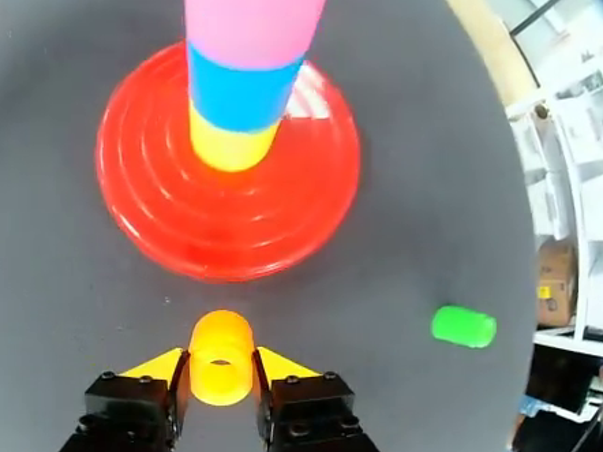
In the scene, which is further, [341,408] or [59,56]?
[59,56]

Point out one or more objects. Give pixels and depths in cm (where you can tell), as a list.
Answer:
- orange cylinder [220, 354]
- green cylinder [463, 327]: 19.4 cm

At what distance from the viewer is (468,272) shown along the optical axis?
234mm

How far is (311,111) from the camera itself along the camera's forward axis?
0.172 m

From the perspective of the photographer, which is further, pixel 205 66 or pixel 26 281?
pixel 26 281

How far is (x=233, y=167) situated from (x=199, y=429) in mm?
175

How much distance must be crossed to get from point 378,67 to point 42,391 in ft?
1.249

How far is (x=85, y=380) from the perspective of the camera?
133 mm

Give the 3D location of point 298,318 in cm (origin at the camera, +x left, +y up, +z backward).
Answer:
(0.1, -6.0, -18.2)

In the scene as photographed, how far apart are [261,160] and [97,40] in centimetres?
18.1

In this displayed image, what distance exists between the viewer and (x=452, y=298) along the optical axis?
0.225 m

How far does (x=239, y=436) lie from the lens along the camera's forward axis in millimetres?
162

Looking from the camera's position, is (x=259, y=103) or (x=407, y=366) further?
(x=407, y=366)

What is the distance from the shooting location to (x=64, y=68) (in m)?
0.147

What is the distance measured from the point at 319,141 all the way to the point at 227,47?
11.0 centimetres

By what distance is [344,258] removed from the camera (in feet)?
0.639

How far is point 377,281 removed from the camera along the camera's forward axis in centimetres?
20.1

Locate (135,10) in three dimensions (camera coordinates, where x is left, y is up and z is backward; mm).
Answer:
(126, 195, -168)
